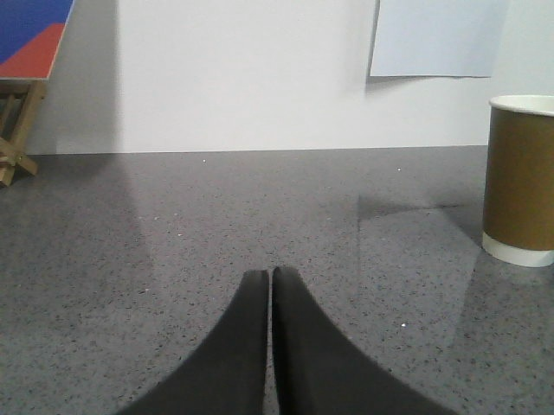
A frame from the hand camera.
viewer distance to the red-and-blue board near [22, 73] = 44 centimetres
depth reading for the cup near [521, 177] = 34 centimetres
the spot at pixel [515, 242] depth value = 35 centimetres
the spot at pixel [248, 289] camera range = 10 centimetres
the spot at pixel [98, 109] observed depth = 66 centimetres
